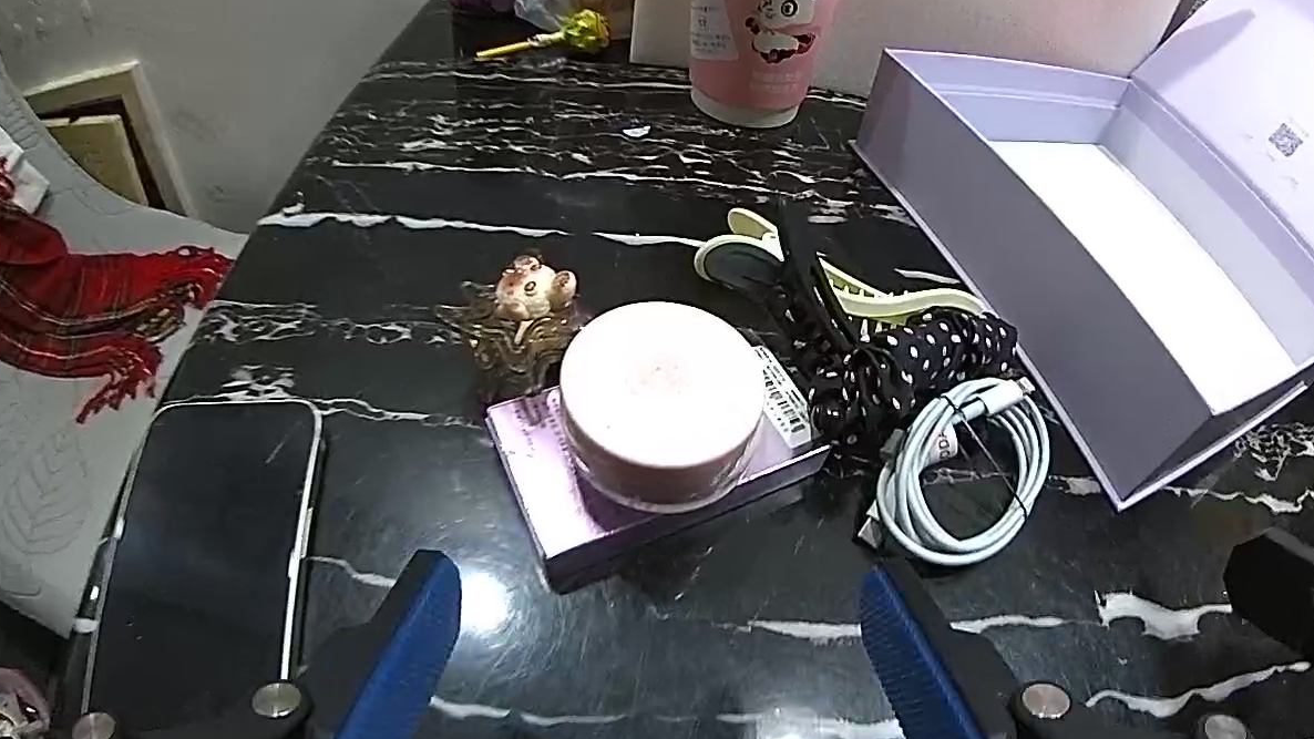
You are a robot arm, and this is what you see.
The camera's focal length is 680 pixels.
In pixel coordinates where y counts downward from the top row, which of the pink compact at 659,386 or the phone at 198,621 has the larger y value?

The phone

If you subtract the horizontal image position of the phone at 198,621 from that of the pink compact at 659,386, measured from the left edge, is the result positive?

Yes

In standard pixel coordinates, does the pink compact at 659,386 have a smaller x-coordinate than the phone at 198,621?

No

